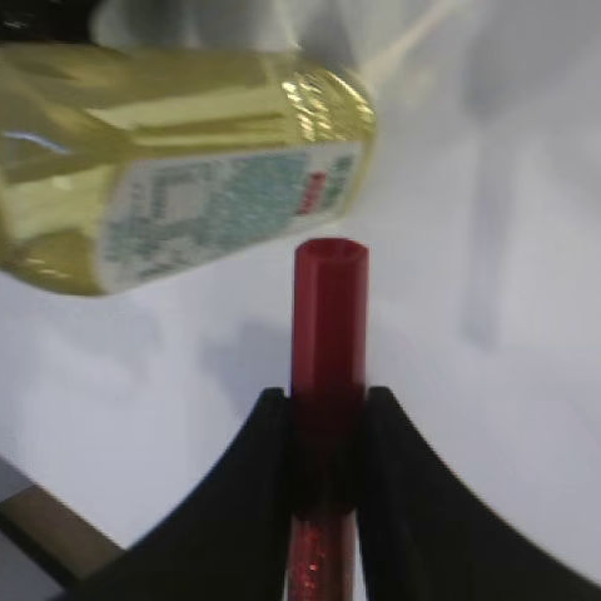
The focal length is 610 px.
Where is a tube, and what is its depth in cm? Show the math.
Location: (328, 326)
Edge pixels: (293, 418), (358, 420)
Size in the image = √((358 − 293)² + (420 − 418)²) = 65 px
Actual size ≈ 1.1 cm
Distance = focal length × actual size ÷ size in the image = 610 × 1.1 ÷ 65 = 10.3 cm
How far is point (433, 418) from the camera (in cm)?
27.0
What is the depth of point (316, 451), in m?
0.103
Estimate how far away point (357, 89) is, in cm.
24.3
